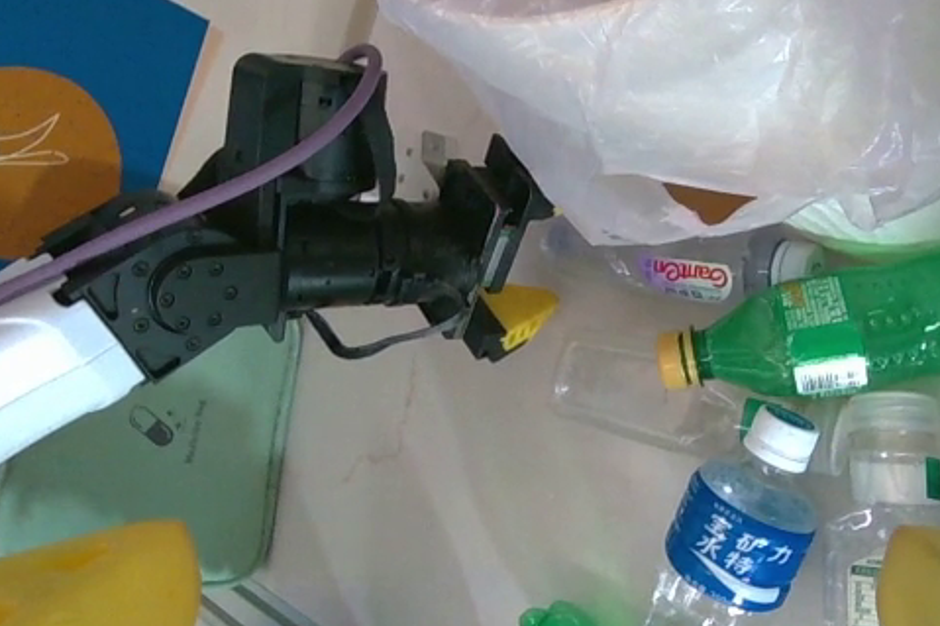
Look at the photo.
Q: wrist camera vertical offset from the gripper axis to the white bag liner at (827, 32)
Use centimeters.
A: up 4.8 centimeters
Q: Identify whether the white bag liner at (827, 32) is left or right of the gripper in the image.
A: right
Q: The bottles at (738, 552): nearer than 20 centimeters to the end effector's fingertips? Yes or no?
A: no
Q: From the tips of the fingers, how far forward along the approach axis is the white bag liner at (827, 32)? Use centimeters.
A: about 9.9 centimeters
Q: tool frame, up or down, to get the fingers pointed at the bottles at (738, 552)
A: down
